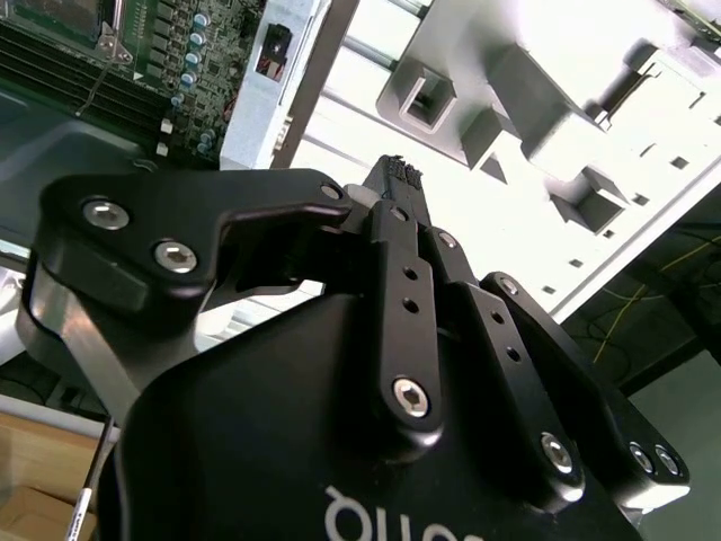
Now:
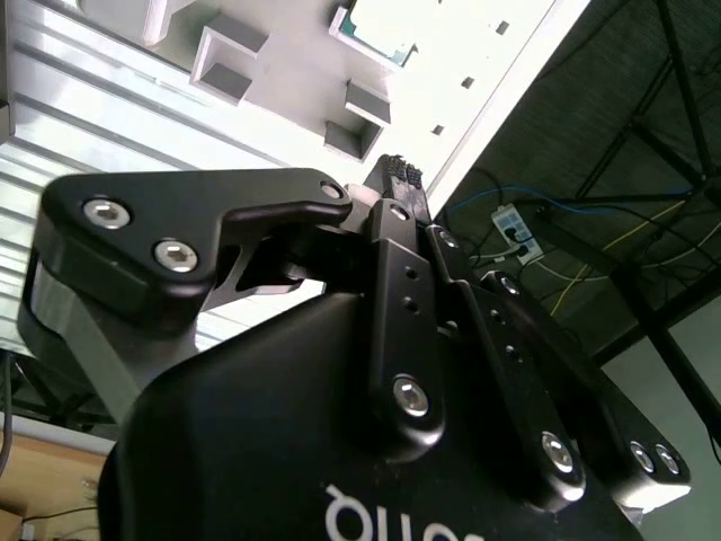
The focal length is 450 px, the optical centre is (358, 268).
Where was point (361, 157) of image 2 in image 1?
[593, 231]
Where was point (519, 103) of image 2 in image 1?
hidden
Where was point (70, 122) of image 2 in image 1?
hidden
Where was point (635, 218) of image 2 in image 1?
[696, 239]
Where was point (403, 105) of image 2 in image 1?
[620, 183]
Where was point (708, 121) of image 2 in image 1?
out of view
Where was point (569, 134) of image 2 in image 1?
hidden
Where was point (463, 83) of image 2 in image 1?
[675, 166]
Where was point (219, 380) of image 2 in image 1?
on the gripper
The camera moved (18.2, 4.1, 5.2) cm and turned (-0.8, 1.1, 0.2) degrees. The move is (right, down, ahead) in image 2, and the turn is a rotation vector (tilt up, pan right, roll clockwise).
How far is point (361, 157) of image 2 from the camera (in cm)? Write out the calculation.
In image 1: (593, 231)
Lens distortion: small
Corrected for the turn = (593, 231) rotated by (0.8, -1.1, -0.2) degrees = (582, 224)
Shift in x = 582 - 361 = 221 px
Pixels from centre = 582 - 358 = 224 px
Depth = (focal length × move right - pixels from centre × move ahead) / shift = (450 × 18.2 - 224 × 5.2) / 221 = (8190 - 1164.8) / 221 = 7025.2 / 221 = 31.8 cm
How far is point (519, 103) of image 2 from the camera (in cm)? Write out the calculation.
In image 1: hidden, so can't triangulate
Estimated depth ≈ 112.2 cm
